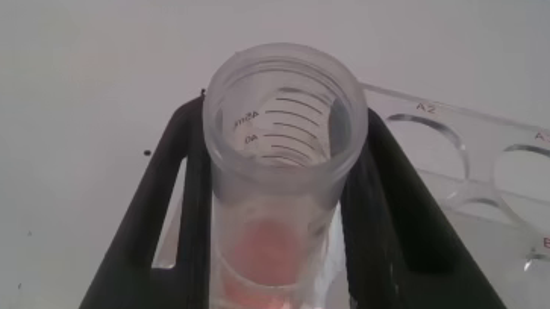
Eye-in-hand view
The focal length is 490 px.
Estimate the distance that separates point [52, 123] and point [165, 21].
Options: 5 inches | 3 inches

3 inches

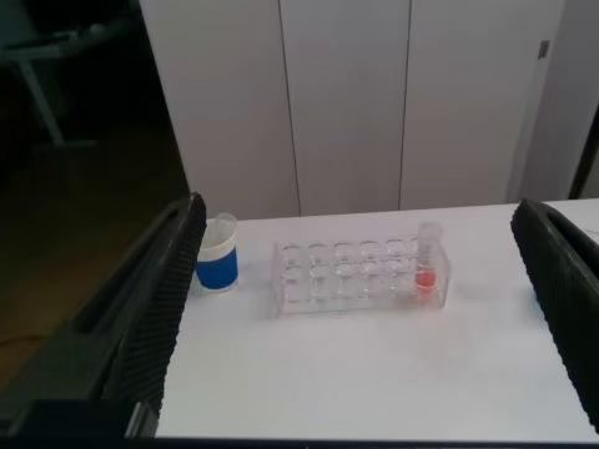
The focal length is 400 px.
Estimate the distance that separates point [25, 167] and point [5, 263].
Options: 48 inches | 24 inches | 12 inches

48 inches

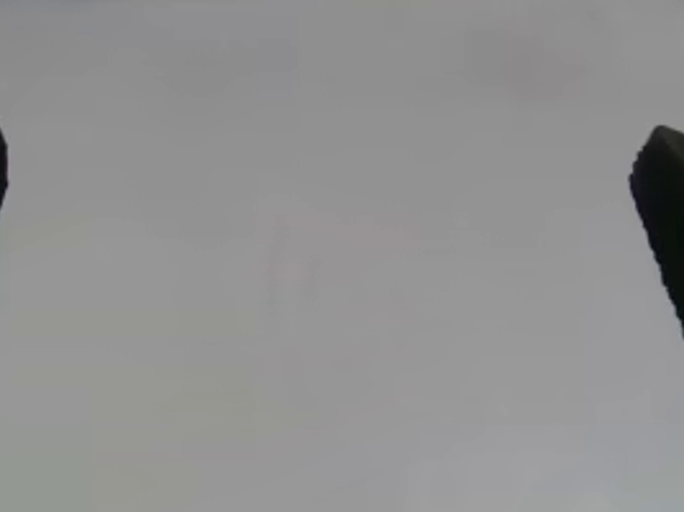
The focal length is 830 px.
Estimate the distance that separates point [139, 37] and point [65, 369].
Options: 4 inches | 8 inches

8 inches

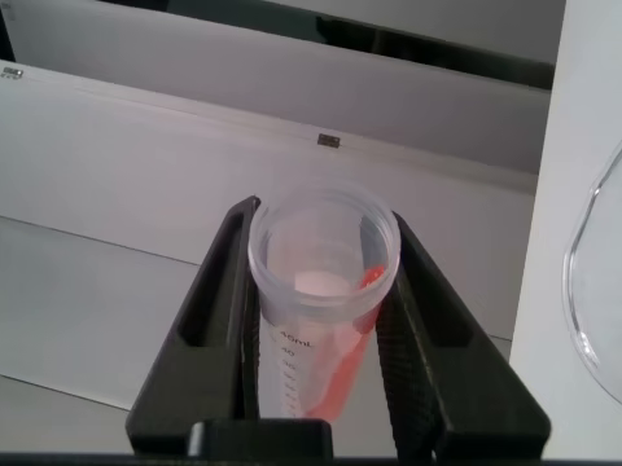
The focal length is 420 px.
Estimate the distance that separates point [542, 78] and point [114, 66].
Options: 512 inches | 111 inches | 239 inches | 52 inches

52 inches

